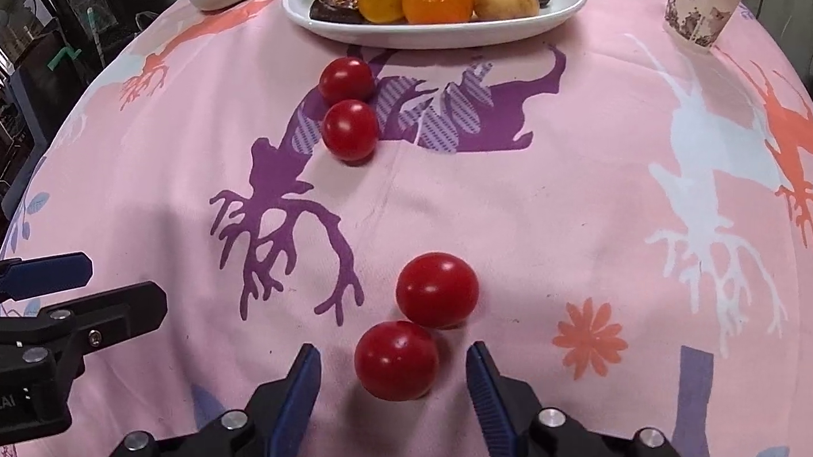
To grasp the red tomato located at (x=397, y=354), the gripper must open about 2.8 cm.
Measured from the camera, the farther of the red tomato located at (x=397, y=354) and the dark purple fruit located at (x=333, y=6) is the dark purple fruit.
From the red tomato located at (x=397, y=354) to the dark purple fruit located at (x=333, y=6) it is 24.1 cm.
